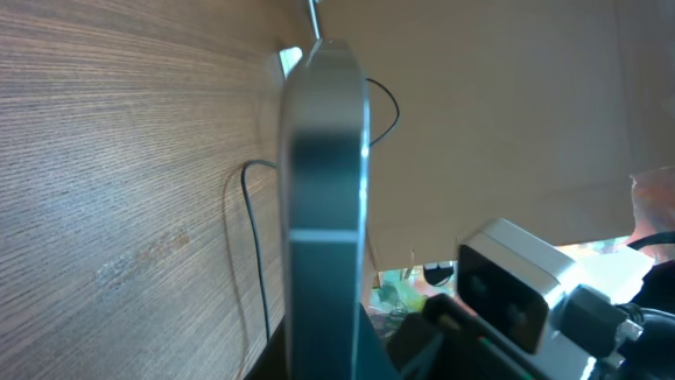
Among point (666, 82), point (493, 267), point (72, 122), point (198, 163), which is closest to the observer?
point (493, 267)

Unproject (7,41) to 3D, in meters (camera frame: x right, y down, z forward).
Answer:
(-0.161, -0.073, 0.178)

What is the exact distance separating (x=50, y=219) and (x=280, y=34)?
0.492 metres

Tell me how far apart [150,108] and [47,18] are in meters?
0.081

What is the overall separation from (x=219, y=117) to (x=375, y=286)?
830mm

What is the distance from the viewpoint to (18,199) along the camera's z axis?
0.170m

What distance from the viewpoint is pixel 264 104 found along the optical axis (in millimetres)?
481

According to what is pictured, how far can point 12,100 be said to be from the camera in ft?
0.574

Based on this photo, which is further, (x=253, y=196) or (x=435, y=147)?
(x=435, y=147)

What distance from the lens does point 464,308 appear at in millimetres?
197

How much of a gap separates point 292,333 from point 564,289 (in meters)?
0.118

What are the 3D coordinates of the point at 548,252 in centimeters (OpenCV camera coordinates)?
(7.9, 2.3, 14.4)

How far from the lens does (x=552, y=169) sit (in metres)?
0.923

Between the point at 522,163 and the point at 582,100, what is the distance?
18.6 cm

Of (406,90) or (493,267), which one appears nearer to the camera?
(493,267)

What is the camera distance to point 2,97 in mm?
171

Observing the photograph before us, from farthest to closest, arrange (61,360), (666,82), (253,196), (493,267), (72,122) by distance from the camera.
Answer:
(666,82)
(253,196)
(72,122)
(61,360)
(493,267)

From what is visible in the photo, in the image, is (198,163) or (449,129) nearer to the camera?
(198,163)

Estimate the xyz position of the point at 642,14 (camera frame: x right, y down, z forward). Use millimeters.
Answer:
(650, -374, 812)

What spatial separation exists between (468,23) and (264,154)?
2.141 ft

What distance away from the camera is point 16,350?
6.27 inches

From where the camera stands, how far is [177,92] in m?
0.304

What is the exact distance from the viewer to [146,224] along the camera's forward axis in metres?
0.246
